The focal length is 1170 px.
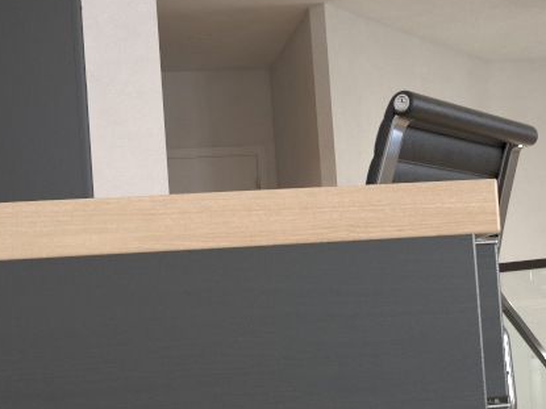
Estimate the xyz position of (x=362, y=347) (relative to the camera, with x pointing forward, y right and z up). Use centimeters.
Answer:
(87, 7, -11)

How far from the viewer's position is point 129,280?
0.85 metres

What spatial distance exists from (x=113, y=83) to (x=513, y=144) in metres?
2.12

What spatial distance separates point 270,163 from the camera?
867 centimetres

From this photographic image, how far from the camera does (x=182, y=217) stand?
86cm

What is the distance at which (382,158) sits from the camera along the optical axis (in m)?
1.73

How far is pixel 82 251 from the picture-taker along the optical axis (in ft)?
2.77

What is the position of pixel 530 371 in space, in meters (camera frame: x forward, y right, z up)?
(6.11, 1.36, -0.88)

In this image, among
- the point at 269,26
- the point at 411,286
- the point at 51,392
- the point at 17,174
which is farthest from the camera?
the point at 269,26

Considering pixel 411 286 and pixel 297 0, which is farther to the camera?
pixel 297 0

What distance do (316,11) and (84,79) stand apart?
235 inches

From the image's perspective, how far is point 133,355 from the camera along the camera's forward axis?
0.84m

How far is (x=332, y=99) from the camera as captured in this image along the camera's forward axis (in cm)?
716

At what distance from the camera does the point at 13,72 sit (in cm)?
137

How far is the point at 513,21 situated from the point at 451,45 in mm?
611

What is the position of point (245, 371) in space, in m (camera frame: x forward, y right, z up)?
(0.85, -0.02, -0.12)

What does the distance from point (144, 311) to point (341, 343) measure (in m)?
0.15

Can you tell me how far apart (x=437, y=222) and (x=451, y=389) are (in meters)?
0.13

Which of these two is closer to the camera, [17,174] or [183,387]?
[183,387]

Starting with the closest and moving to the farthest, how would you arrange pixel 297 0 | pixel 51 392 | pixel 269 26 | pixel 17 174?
1. pixel 51 392
2. pixel 17 174
3. pixel 297 0
4. pixel 269 26

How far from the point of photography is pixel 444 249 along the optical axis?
89 centimetres

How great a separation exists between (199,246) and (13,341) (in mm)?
151

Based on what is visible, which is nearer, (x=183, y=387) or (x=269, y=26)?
(x=183, y=387)
